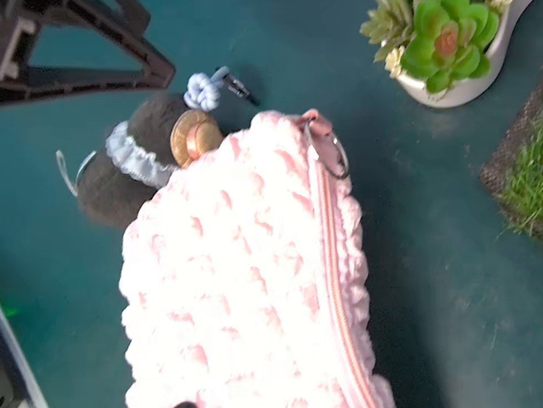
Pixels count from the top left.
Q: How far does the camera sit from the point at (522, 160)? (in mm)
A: Somewhere near 204 mm.
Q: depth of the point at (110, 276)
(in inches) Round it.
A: It's 16 in away.
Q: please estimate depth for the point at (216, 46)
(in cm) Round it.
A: 39 cm or so.
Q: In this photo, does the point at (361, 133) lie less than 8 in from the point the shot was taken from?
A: No
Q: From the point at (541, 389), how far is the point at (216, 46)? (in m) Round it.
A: Somewhere around 0.37 m.
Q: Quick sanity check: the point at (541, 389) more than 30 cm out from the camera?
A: No
